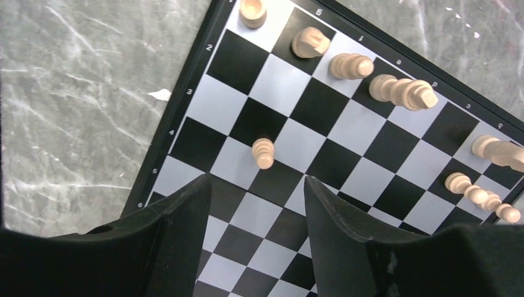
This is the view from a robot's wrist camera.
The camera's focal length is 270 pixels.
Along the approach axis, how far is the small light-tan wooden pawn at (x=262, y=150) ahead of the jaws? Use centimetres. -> ~3.2 cm
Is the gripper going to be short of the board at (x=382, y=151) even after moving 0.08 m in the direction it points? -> no
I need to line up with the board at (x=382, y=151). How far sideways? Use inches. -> 3.6 in right
